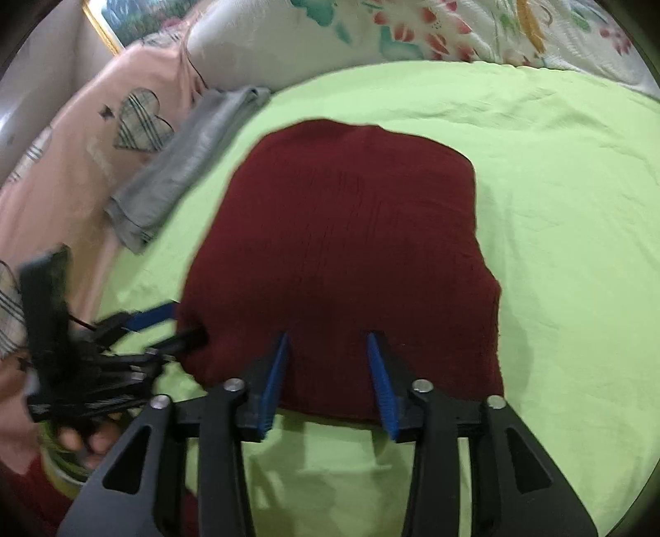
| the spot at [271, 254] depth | 0.145m |
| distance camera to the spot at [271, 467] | 0.128m |
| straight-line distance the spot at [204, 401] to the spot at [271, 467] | 0.105m |
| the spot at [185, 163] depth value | 0.468m |
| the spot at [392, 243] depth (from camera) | 0.131m |
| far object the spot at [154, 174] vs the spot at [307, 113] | the spot at [154, 174] |
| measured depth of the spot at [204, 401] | 0.067m |
